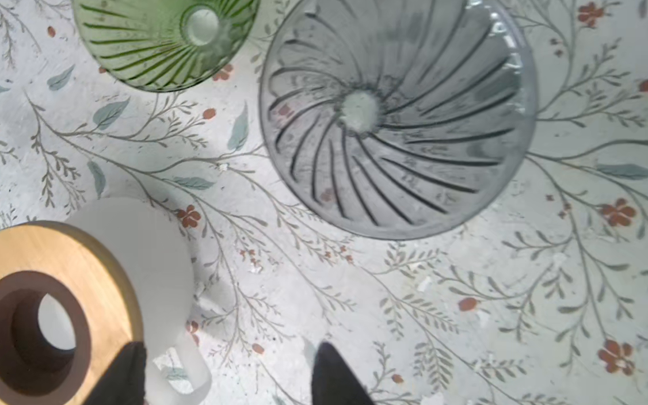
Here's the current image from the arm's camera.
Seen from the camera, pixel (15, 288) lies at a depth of 15.6 cm.
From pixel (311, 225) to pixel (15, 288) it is 16.7 cm.
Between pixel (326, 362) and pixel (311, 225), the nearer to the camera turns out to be pixel (326, 362).
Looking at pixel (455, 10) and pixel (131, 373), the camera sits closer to pixel (131, 373).
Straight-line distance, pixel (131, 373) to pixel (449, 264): 21.8 cm.
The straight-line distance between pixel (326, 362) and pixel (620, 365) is 25.0 cm.
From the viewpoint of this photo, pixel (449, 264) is 26.7 cm away.
